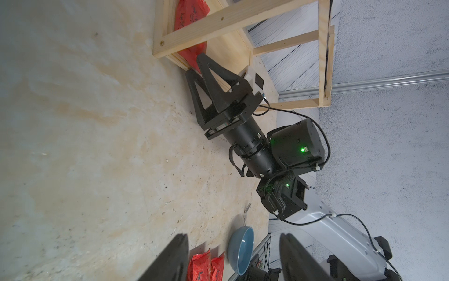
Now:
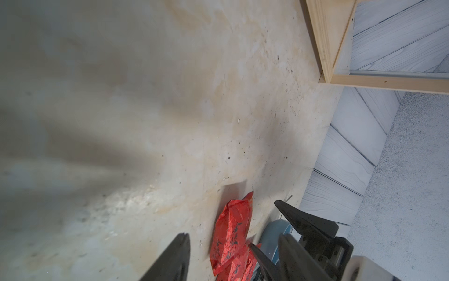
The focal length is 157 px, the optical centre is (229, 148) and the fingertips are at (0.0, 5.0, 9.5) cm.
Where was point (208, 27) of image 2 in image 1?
[125, 118]
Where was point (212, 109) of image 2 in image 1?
[141, 159]
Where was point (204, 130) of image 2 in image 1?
[138, 173]
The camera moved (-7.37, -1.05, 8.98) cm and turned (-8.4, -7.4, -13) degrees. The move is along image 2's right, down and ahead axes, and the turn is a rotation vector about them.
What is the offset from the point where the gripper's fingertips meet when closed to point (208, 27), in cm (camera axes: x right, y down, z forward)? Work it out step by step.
Match in image 1: (125, 118)
Lens distortion: small
Corrected for the turn = (125, 118) rotated by (8.4, 7.4, 13) degrees = (159, 76)
Disparity in x = 159 - 208 = -49 px
Pixels from centre = 159 - 229 = -70 px
Depth = (focal length * move right - pixels from centre * move ahead) / disparity = (157 * (-7.37) - (-70) * 8.98) / (-49) = (-1157.09 - (-628.6)) / (-49) = -528.49 / (-49) = 10.8 cm
Right of the camera ≈ -1.5 cm
Down from the camera ≈ -7.8 cm
From the fingertips = (right, down, depth) - fingertips = (-1.5, -7.8, 10.8) - (0.0, 5.0, 9.5) = (-1.5, -12.8, 1.3) cm
Would closing now pinch that exact spot? no
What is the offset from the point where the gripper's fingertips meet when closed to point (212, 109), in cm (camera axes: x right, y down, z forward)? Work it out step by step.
Match in image 1: (141, 159)
Lens distortion: small
Corrected for the turn = (141, 159) rotated by (8.4, 7.4, 13) degrees = (168, 119)
Disparity in x = 168 - 212 = -44 px
Pixels from centre = 168 - 229 = -61 px
Depth = (focal length * move right - pixels from centre * move ahead) / disparity = (157 * (-7.37) - (-61) * 8.98) / (-44) = (-1157.09 - (-547.78)) / (-44) = -609.31 / (-44) = 13.8 cm
Right of the camera ≈ -1.5 cm
Down from the camera ≈ -3.2 cm
From the fingertips = (right, down, depth) - fingertips = (-1.5, -3.2, 13.8) - (0.0, 5.0, 9.5) = (-1.5, -8.2, 4.3) cm
Would closing now pinch that exact spot? no
